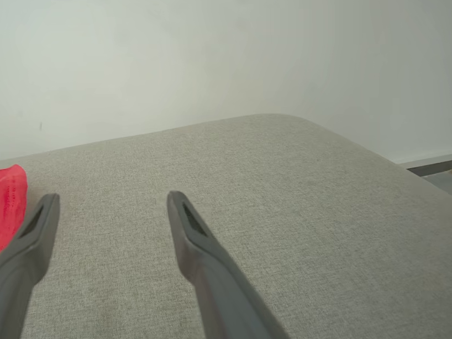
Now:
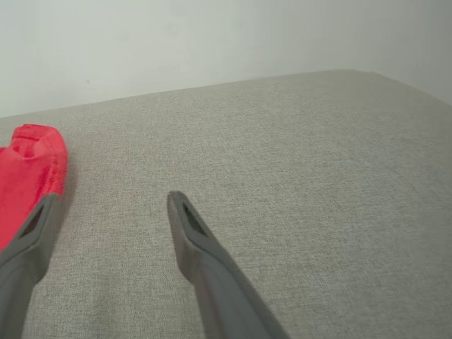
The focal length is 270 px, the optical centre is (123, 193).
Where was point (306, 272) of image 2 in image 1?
hidden
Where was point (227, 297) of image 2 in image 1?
on the gripper
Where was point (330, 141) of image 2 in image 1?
[246, 188]
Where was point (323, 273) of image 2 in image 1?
hidden
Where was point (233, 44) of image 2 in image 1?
[172, 94]
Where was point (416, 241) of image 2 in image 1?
[314, 282]
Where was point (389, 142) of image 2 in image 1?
[296, 187]
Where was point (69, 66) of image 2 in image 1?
[21, 116]
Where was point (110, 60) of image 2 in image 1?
[61, 110]
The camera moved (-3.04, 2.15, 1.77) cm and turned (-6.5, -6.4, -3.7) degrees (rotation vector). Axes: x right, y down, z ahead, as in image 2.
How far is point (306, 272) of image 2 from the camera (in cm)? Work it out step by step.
Same point in image 1: hidden, so can't triangulate
Estimated depth ~ 15.6 cm
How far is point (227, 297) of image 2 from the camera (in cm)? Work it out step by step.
Same point in image 1: it moves with the camera, so can't triangulate
Estimated depth ~ 6.8 cm
